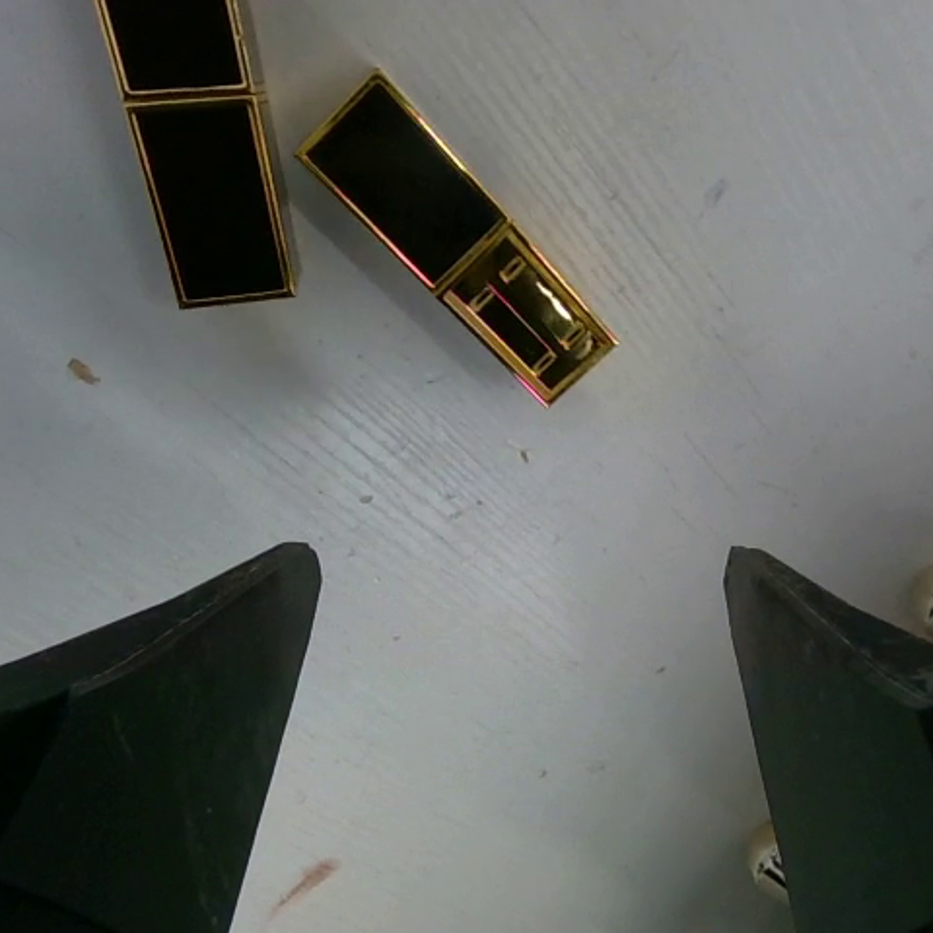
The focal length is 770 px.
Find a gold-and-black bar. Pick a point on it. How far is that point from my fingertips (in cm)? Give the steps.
Where the fingertips would meet: at (517, 560), depth ≈ 14.9 cm
Gold-and-black bar: at (376, 154), depth ≈ 14.6 cm
Ahead = object depth - fingertip depth = 14.6 - 14.9 = -0.3 cm
Right of the fingertips ≈ -2.7 cm
Down from the fingertips ≈ -7.8 cm
Total distance = √(ahead² + right² + down²) = √((-0.3)² + (-2.7)² + (-7.8)²) = 8.3 cm
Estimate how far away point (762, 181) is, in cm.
18.5
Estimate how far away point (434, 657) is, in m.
0.229
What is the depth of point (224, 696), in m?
0.108
